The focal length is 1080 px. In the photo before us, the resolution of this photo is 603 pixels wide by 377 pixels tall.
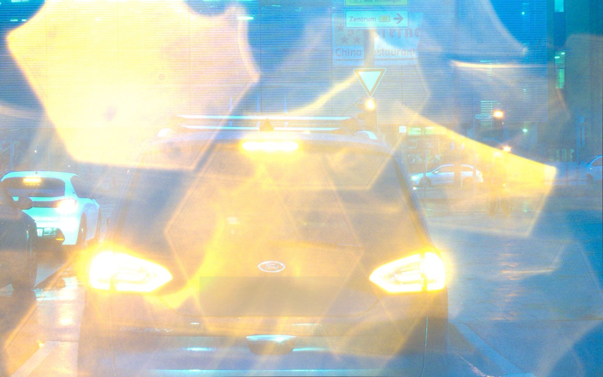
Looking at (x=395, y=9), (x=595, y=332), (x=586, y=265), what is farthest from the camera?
(x=395, y=9)

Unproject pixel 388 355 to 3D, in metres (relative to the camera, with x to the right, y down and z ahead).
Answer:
(0.39, 0.74, 4.71)

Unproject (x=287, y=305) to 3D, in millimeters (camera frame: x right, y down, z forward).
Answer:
(-54, 527, 4720)

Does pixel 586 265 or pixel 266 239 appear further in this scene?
pixel 586 265

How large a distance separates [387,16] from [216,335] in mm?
23023

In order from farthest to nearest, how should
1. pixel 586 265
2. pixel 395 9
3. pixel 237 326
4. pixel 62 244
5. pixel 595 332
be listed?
pixel 395 9 > pixel 62 244 > pixel 586 265 > pixel 595 332 > pixel 237 326

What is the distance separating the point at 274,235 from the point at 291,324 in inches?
15.5

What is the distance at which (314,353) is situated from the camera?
4699 millimetres

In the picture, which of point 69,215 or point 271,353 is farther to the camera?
point 69,215

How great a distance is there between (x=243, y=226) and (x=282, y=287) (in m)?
0.32

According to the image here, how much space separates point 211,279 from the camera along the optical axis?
4722 millimetres

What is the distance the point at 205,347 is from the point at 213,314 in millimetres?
150

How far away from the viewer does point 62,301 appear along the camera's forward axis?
58.3 ft

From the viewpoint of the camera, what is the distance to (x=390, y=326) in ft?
15.5

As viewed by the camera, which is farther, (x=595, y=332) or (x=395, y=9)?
(x=395, y=9)

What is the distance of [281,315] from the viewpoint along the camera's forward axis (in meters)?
4.70

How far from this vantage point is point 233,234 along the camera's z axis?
15.5 ft

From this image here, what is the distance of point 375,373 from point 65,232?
13793 millimetres

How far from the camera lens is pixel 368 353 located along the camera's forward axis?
15.5 ft

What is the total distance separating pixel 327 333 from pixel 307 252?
1.20 ft

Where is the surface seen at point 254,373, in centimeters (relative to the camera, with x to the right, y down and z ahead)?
(-19, 81, 463)

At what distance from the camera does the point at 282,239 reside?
15.5 feet

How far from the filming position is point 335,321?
185 inches
